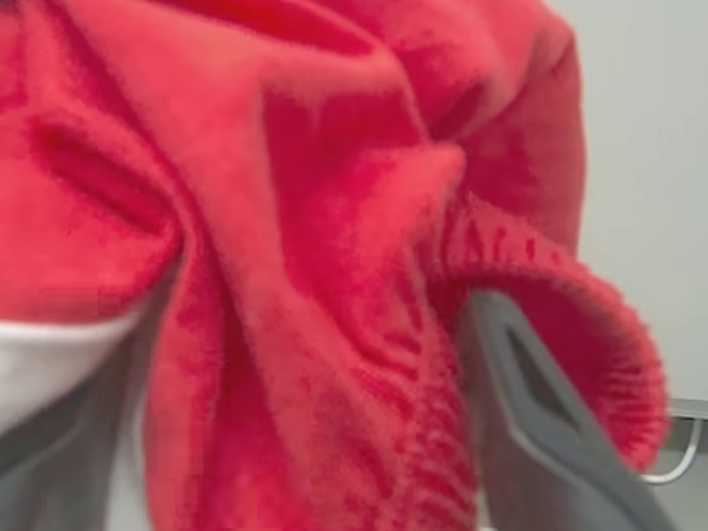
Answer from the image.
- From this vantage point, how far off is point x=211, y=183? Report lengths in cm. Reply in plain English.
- The z-distance from the camera to point x=211, y=183 is 7.5 cm.
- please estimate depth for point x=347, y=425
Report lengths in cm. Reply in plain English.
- Point x=347, y=425 has a depth from the camera of 8.1 cm.
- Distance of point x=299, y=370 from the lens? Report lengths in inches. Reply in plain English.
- Looking through the camera, point x=299, y=370 is about 3.1 in away.
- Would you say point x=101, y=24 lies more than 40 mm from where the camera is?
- yes
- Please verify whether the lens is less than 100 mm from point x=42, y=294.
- yes
